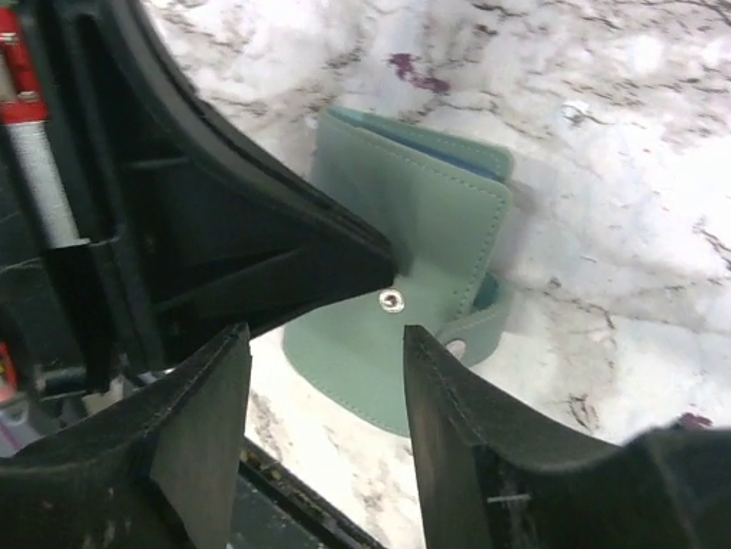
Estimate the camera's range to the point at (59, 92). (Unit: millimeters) Approx. 100 mm
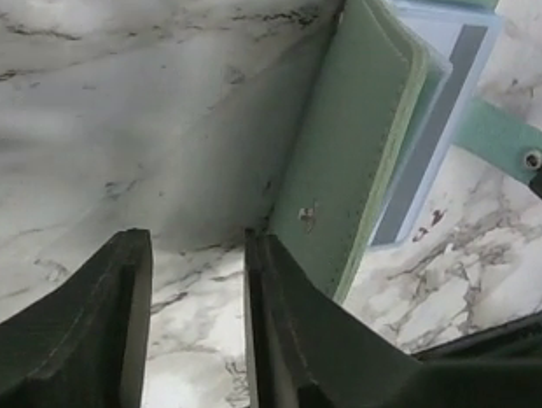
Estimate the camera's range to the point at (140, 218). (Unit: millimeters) Approx. 200 mm
